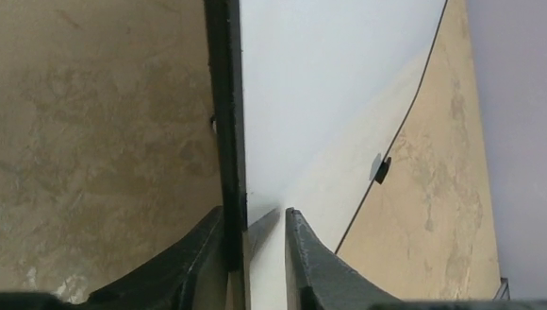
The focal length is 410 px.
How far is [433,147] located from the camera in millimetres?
632

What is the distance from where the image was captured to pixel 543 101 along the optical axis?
0.790 meters

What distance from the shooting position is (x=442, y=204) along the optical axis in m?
0.648

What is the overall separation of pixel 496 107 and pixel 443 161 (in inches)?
11.31

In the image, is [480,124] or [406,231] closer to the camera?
[406,231]

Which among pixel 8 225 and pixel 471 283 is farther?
pixel 471 283

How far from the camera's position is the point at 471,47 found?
0.831 meters

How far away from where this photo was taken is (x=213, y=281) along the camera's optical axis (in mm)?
113

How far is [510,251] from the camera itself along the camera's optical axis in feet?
2.888

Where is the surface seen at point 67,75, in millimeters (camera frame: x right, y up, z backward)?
(-115, 44, -226)

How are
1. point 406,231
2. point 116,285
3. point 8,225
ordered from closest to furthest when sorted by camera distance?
1. point 116,285
2. point 8,225
3. point 406,231

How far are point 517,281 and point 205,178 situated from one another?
873 mm

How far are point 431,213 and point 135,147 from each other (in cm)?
49.0

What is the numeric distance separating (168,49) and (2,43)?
99 mm

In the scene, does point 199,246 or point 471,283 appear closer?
point 199,246

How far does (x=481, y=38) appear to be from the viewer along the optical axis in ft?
2.750

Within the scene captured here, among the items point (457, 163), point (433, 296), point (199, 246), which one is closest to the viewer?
point (199, 246)

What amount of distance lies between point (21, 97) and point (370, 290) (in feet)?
0.668

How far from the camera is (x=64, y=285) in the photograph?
21.7 centimetres

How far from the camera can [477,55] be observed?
849 mm

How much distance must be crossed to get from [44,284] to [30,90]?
3.98 inches

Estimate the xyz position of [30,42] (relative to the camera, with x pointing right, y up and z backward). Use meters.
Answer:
(-0.128, 0.059, -0.213)

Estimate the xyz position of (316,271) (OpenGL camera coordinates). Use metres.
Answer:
(0.010, -0.026, -0.090)
